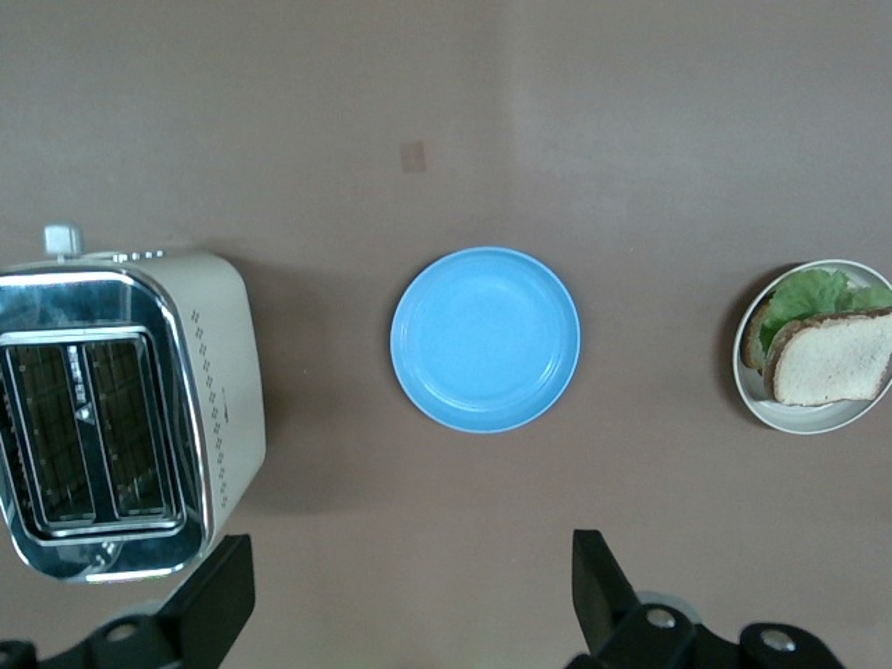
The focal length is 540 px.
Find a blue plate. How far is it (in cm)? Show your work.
Position in the image: (484, 333)
Edges: (390, 340), (579, 340)
Span in pixels = 579 - 390 = 189 px
Real span ≈ 19.8 cm
Depth = focal length · real span / span in pixels = 540 · 19.8 / 189 = 56.6 cm
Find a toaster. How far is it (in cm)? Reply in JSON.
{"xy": [134, 439], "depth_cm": 42.5}
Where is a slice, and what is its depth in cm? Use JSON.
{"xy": [828, 356], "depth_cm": 55.4}
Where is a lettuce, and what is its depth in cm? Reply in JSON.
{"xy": [810, 293], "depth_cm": 57.2}
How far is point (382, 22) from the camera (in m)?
0.51
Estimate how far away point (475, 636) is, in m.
0.67
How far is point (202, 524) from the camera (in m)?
0.42
